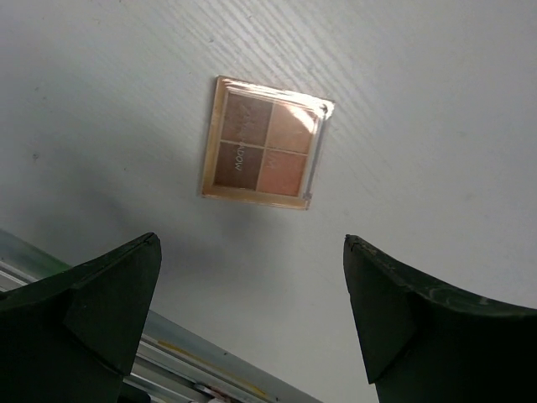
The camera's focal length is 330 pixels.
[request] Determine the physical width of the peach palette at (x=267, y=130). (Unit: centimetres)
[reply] Around 6.7 centimetres across.
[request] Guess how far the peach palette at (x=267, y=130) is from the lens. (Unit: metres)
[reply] I'd say 0.190 metres.
